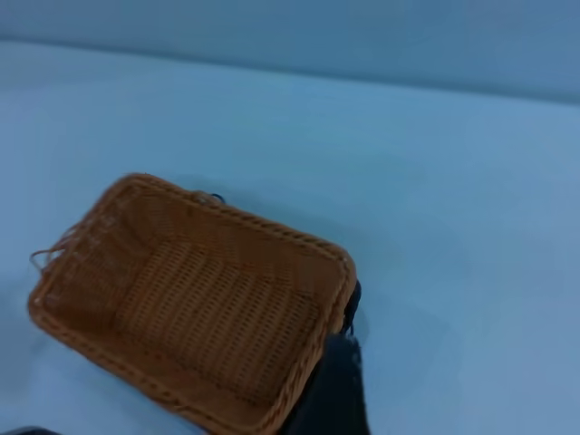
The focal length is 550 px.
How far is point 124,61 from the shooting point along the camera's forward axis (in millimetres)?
901

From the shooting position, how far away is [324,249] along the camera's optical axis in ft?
1.712

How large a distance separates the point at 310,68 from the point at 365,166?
20.0cm

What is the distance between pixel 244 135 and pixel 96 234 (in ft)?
0.879

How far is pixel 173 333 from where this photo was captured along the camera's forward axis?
2.031ft

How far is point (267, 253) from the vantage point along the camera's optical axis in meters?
0.585

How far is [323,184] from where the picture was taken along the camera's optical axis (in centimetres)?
71.6

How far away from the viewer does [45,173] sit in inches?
31.48

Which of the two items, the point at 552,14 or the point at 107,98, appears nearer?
the point at 552,14

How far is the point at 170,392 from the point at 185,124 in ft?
1.453

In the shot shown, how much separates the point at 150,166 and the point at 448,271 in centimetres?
42.4

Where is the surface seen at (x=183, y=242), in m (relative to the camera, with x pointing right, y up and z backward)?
(-0.125, -0.025, -0.675)

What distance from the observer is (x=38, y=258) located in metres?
0.726

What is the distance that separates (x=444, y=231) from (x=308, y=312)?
0.193m

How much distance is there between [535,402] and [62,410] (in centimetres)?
50.0

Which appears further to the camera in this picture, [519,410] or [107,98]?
[107,98]

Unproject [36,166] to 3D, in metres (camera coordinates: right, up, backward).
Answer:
(-0.362, 0.082, -0.809)

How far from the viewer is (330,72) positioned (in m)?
0.819

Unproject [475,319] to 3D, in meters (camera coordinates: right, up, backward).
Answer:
(0.206, -0.105, -0.600)

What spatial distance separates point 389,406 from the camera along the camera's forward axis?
56.9cm
